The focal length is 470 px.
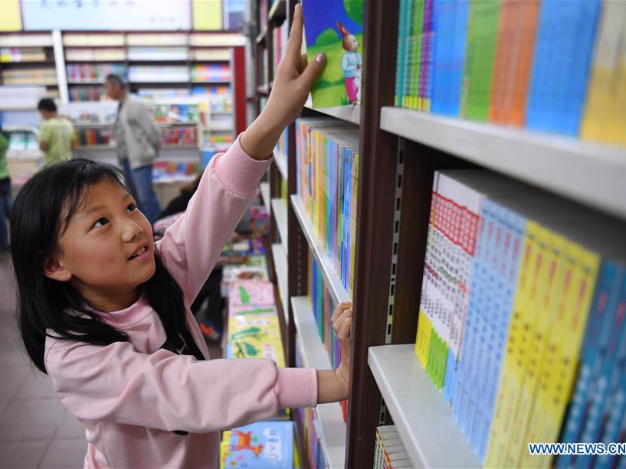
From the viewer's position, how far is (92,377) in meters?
0.87

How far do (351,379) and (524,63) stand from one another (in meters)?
0.64

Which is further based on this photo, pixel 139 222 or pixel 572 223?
pixel 139 222

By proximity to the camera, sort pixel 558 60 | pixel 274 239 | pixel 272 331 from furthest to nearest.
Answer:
pixel 274 239, pixel 272 331, pixel 558 60

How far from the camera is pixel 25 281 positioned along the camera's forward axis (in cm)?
100

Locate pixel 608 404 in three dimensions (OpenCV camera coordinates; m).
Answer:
(0.25, 0.14, 0.40)

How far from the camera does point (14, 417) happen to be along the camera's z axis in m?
2.48

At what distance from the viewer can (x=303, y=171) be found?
157cm

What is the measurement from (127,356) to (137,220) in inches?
11.9

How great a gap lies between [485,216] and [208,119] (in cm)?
693

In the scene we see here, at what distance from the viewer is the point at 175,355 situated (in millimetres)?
896

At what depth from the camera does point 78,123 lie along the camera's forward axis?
5.85m

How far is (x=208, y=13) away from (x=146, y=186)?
5.02 metres

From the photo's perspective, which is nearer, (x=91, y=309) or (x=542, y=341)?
(x=542, y=341)

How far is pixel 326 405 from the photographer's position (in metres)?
1.34

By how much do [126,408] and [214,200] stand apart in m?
0.48

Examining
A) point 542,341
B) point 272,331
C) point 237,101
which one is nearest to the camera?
point 542,341

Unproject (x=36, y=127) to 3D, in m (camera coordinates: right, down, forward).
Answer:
(-3.95, -1.53, 6.70)

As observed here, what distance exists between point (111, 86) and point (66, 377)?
175 inches

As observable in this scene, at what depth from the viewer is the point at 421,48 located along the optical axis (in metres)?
0.63

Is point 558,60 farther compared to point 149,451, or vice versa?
point 149,451

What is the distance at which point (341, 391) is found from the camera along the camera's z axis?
3.04ft

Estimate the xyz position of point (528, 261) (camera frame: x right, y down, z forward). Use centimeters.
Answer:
(21, 3, 47)
